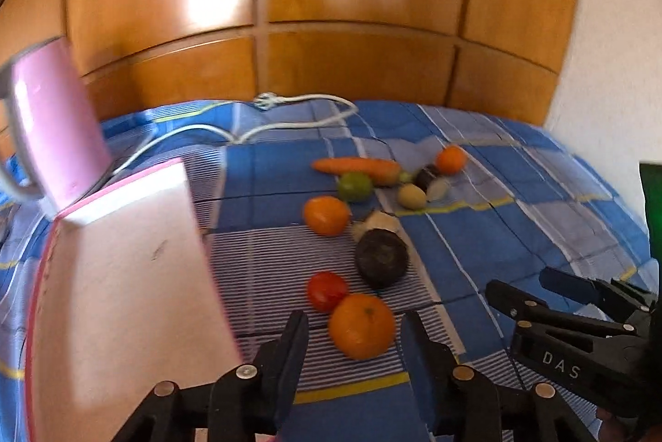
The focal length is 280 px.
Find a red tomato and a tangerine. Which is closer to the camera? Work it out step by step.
Red tomato: pixel (326, 287), depth ≈ 18.5 cm
Tangerine: pixel (361, 326), depth ≈ 15.6 cm
Comparison: 15.6 < 18.5
Closer to the camera: tangerine
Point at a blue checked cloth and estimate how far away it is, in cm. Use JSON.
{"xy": [525, 206], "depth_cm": 30.8}
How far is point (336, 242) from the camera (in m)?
0.245
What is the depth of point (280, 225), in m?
0.253
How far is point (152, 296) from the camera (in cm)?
17.8
